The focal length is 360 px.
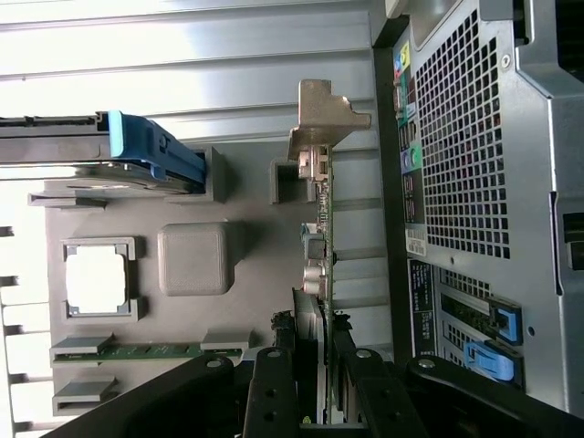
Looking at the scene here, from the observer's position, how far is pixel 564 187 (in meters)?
0.120

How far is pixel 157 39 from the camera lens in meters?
0.285

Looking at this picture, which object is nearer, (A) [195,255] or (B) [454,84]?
(A) [195,255]

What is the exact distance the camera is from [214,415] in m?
0.095

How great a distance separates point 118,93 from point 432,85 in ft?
0.774

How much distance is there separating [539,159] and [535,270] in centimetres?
4.1

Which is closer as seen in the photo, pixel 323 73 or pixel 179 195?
pixel 179 195

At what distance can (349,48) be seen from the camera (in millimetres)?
285

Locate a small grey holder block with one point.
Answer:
[292,176]

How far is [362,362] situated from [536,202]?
3.50 inches

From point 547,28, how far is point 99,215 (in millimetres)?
296

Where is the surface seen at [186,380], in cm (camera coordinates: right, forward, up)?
(-2.6, 8.8, -3.9)

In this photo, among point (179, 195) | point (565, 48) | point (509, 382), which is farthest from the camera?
point (565, 48)

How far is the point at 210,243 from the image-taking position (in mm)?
143

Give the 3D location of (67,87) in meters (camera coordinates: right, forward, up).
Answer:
(-0.180, 0.286, 0.110)

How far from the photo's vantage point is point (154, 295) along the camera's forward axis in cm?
28.3

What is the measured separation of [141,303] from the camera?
28.1 centimetres

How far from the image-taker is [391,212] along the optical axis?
0.892 feet
